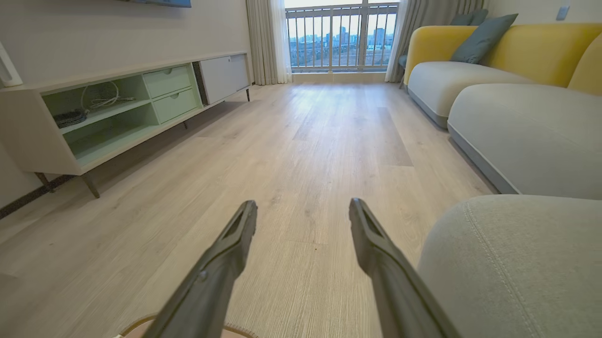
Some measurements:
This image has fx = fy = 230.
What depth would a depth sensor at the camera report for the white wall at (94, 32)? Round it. 127 cm.
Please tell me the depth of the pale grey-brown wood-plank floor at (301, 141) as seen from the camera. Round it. 162 cm.
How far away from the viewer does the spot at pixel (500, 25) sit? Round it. 190 cm.
